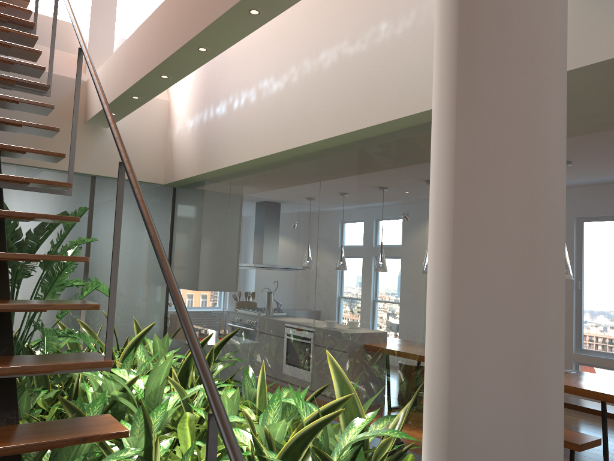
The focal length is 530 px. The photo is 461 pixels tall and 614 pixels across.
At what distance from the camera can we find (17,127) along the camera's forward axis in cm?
267

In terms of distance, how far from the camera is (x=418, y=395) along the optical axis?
2548mm

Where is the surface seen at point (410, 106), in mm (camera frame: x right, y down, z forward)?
(495, -593, 2547)

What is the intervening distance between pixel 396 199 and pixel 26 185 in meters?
1.76

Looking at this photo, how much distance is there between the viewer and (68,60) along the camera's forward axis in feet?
15.6

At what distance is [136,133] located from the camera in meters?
4.98

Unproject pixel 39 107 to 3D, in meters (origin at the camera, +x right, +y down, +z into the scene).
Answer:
(-1.46, -0.67, 2.90)

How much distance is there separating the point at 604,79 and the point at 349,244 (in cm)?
152

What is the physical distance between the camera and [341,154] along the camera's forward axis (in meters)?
3.18

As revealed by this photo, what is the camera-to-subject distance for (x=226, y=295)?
13.8 ft

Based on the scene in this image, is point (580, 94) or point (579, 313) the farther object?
point (579, 313)

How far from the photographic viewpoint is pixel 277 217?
3690mm

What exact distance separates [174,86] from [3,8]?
1.55 m

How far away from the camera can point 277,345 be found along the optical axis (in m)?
3.56

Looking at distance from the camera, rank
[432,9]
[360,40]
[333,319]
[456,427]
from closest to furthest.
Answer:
[456,427] < [432,9] < [360,40] < [333,319]

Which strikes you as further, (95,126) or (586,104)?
(95,126)

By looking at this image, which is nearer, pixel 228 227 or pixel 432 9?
pixel 432 9

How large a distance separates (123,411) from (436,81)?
7.79 feet

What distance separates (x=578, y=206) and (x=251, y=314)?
478 centimetres

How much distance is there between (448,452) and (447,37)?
3.28 ft

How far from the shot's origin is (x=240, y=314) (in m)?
4.00

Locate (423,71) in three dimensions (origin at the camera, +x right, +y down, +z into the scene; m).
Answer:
(0.55, -0.75, 2.50)

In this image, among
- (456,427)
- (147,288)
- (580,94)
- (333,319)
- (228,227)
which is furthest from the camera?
(147,288)
